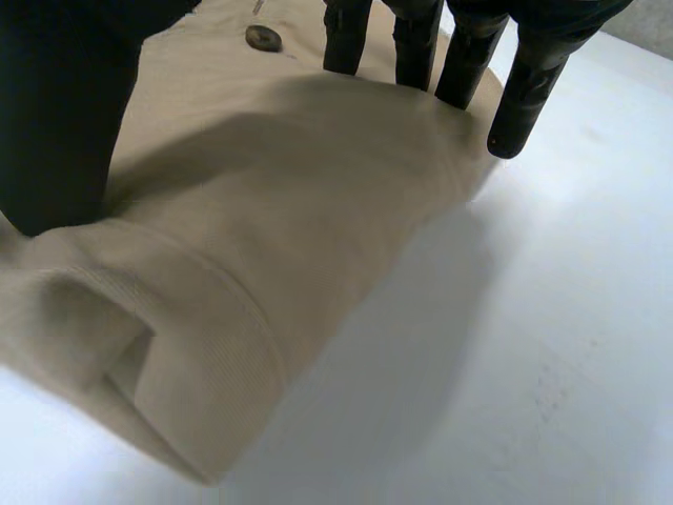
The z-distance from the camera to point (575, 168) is 29.1 cm.
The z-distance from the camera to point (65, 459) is 14.9 cm.
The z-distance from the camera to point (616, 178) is 29.0 cm.
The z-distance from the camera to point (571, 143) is 30.9 cm.
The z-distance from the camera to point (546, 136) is 31.1 cm.
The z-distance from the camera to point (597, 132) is 32.4 cm.
